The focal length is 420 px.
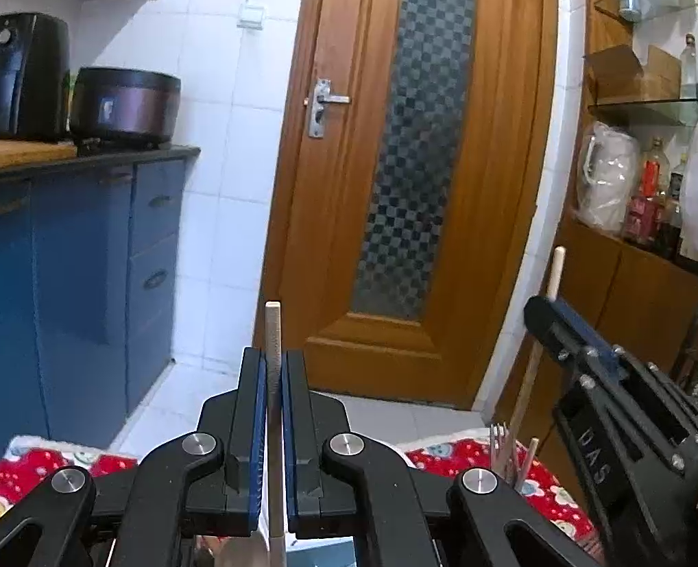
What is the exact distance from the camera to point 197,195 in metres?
1.277

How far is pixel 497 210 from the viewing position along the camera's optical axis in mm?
1332

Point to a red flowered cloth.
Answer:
(34, 475)

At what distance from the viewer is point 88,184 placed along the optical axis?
662mm

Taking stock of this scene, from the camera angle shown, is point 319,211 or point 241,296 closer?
point 319,211

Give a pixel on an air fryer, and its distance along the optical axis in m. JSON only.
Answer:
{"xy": [12, 76], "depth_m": 0.539}

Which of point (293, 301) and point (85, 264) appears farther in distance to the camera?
point (293, 301)

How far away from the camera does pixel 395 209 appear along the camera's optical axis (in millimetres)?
1315

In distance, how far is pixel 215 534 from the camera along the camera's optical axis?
0.069 m

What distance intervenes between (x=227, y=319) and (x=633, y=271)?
1.255 meters

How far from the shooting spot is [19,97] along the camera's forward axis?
56.0 cm

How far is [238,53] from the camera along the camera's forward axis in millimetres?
1137

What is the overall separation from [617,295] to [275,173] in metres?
1.044

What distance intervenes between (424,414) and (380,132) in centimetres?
99.0

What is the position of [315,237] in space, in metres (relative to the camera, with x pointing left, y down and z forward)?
(0.105, -0.143, 1.315)

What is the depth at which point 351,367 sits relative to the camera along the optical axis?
1471 millimetres

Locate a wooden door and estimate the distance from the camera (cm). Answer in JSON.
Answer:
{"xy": [424, 165], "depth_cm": 127.8}

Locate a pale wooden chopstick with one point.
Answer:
(274, 474)

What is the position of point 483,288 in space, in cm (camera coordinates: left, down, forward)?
(-46.4, 2.2, 141.3)

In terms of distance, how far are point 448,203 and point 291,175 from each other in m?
0.505

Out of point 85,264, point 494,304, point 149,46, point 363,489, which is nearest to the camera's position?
point 363,489
